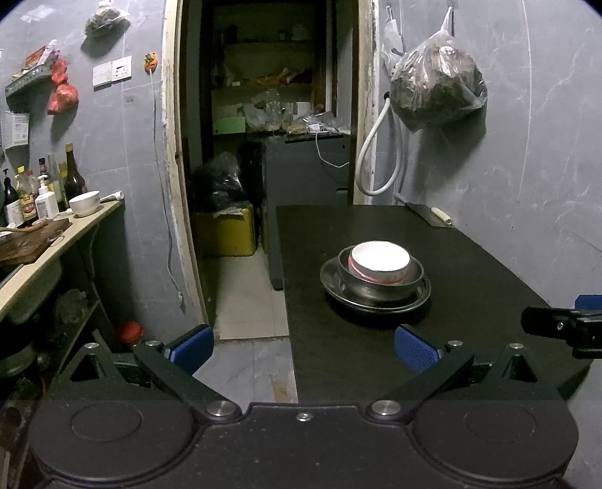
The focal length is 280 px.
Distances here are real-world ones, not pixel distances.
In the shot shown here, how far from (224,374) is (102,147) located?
1.09 metres

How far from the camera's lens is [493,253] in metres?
0.56

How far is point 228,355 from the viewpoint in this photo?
125.1 centimetres

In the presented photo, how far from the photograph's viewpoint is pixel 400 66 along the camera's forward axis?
1.902ft

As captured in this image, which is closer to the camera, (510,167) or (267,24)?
(510,167)

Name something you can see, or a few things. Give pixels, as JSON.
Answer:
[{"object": "counter", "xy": [58, 250]}]

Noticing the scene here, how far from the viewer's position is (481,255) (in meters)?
0.56

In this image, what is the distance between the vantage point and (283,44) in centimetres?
173.5

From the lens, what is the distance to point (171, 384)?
0.215ft

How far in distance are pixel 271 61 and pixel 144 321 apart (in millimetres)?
2014

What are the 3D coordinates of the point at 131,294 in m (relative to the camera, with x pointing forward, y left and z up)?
(1.118, 0.804, -0.169)

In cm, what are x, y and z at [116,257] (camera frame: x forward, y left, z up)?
(102.4, 81.8, 0.2)

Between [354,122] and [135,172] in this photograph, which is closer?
[135,172]

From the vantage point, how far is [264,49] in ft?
5.70

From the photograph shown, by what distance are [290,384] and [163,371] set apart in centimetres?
71.7

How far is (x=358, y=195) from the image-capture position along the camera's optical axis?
1.12 metres

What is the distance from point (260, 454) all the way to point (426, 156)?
0.95m

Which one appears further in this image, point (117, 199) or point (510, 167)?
point (117, 199)
